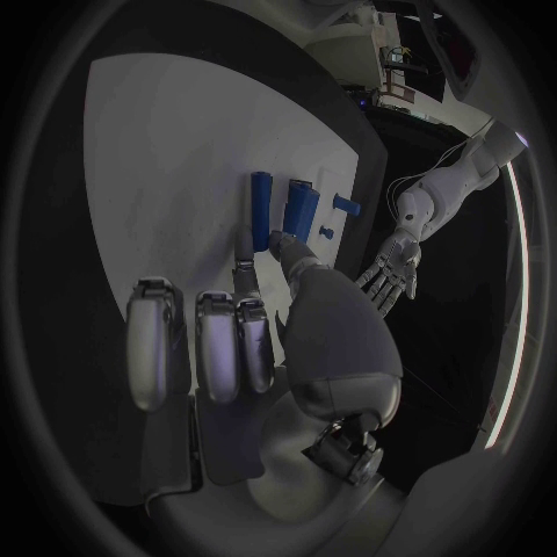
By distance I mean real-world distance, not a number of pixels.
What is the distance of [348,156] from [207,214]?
0.262m

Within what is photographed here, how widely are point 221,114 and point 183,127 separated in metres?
0.028

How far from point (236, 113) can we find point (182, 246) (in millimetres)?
91

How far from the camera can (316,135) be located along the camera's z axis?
0.157 metres

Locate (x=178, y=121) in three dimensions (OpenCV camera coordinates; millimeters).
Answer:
(-60, -79, 67)

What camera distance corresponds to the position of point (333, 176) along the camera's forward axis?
213 mm

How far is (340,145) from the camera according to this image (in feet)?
0.664

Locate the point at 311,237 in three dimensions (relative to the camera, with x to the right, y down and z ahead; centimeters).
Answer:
(5.4, -4.9, 22.3)

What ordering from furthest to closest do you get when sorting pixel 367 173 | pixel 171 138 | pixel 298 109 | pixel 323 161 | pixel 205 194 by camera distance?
pixel 367 173, pixel 323 161, pixel 298 109, pixel 205 194, pixel 171 138

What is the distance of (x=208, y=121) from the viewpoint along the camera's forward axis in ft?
0.263

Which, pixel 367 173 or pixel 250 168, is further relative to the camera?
pixel 367 173

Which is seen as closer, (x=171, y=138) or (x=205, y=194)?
(x=171, y=138)

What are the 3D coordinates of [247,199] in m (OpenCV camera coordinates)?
(-0.024, -0.056, 0.130)

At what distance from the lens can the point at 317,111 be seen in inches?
5.65

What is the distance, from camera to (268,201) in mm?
122

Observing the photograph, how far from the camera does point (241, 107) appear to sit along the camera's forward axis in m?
0.091

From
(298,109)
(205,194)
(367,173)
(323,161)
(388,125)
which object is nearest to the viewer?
(205,194)

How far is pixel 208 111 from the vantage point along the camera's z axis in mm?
77

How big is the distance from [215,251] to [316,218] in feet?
0.491

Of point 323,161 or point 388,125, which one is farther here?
point 388,125

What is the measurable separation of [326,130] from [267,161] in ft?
0.368

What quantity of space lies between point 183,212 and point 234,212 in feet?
0.144

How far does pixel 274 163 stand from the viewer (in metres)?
0.134
